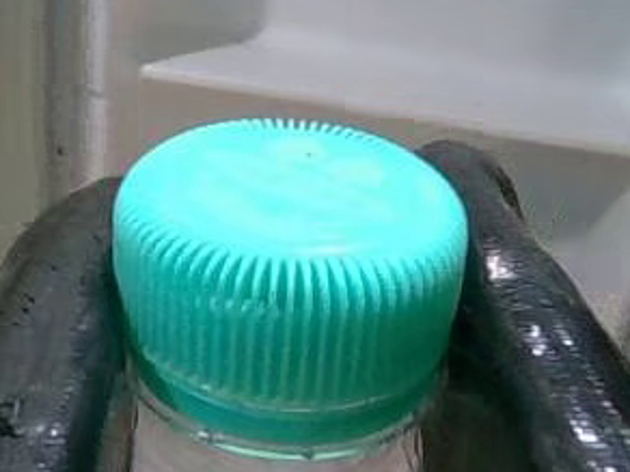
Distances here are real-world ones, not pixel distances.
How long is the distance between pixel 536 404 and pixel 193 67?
1.556 feet

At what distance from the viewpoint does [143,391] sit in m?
0.073

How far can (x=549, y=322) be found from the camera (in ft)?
0.226

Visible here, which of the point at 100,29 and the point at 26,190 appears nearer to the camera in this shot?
the point at 100,29

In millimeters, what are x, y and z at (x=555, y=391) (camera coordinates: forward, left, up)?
(64, -17, -11)

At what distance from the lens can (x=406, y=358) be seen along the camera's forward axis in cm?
7.1

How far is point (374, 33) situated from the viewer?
1.782 feet

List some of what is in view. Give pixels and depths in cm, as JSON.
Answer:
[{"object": "ribbed teal cap", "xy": [292, 272], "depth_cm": 6.5}]

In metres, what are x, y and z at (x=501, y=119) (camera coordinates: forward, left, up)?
(0.504, -0.106, 0.067)

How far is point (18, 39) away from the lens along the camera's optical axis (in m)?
0.620

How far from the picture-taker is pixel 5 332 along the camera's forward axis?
64 mm

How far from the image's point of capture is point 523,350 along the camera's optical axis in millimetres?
67

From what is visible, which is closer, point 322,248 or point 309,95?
point 322,248

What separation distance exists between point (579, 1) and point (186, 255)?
1.628 ft

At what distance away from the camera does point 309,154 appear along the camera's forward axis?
81 mm

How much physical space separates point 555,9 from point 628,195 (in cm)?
11.9

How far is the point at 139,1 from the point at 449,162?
455mm

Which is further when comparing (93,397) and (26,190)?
(26,190)
